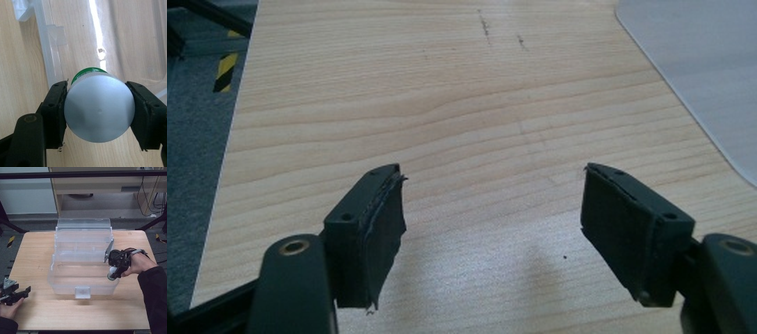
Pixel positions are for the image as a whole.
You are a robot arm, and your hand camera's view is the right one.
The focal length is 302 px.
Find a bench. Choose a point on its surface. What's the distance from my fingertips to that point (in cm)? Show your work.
Where the fingertips would meet: at (489, 184), depth ≈ 11.2 cm
Bench: at (433, 104), depth ≈ 16.2 cm
Ahead = object depth − fingertip depth = 16.2 − 11.2 = 5.0 cm
Right of the fingertips ≈ -2.5 cm
Down from the fingertips ≈ -4.0 cm
Total distance = √(ahead² + right² + down²) = √(5.0² + (-2.5)² + (-4.0)²) = 6.9 cm
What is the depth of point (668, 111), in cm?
16.4
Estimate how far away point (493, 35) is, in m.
0.195
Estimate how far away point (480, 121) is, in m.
0.157
